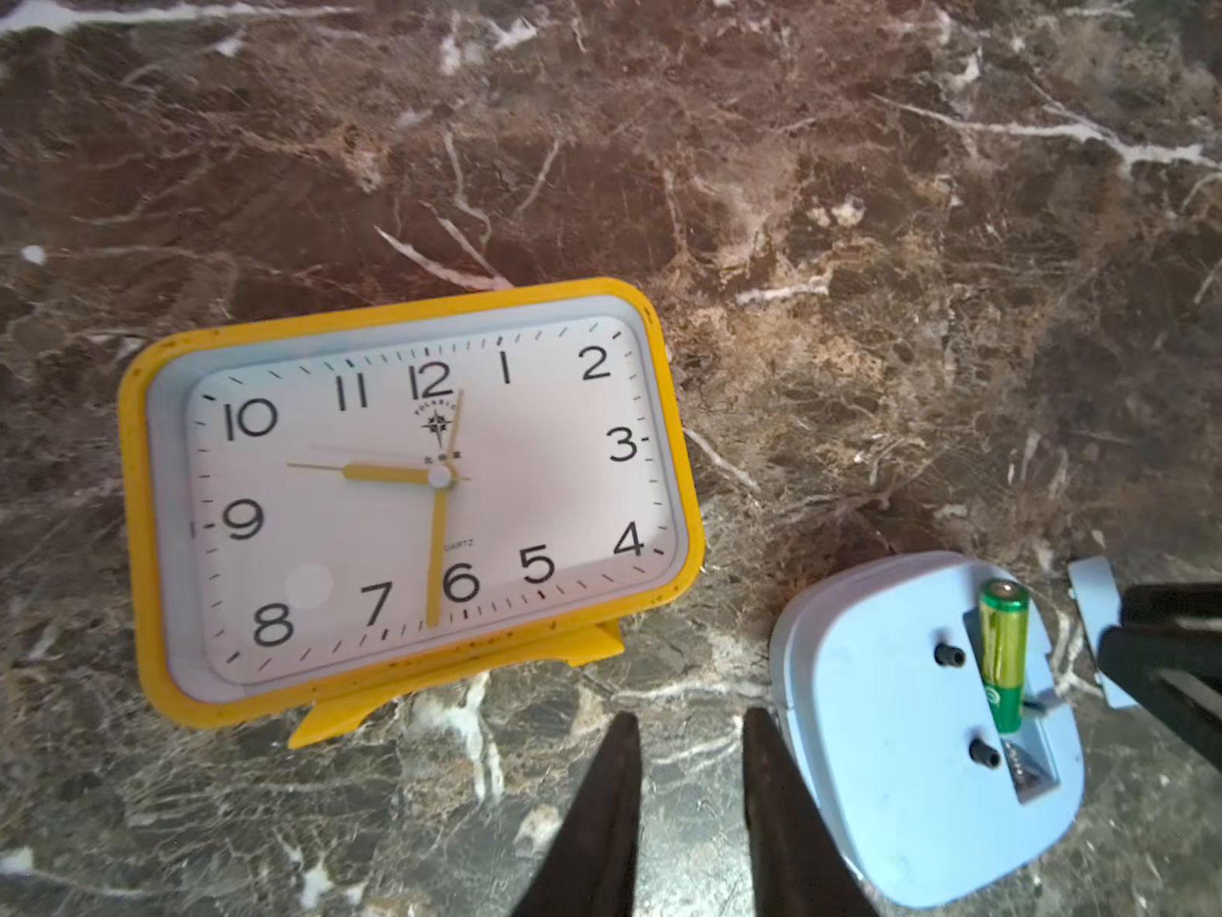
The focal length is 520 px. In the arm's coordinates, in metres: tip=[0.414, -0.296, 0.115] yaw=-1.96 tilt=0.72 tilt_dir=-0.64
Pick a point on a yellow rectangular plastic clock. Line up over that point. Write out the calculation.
Yellow rectangular plastic clock: at (403, 491)
Going straight down, the gripper lands at: (633, 654)
Gap right in the image ≈ -0.072 m
Gap up in the image ≈ 0.049 m
Image right, in the arm's axes = (cos(yaw), sin(yaw)) = (cos(-1.96), sin(-1.96)) = (-0.379, -0.925)
Image up, in the arm's axes = (-sin(yaw), cos(yaw)) = (0.925, -0.379)
Move = gap right × image right + gap up × image up = -0.072 × (-0.379, -0.925) + 0.049 × (0.925, -0.379) = (0.073, 0.048) m
New position = tip + move = (0.414, -0.296) + (0.073, 0.048) = (0.487, -0.248) m
Length of the move = √(0.073² + 0.048²) = 0.087 m
Lined up to begin with (within 0.02 m)? 0.087 ≥ 0.02, so no
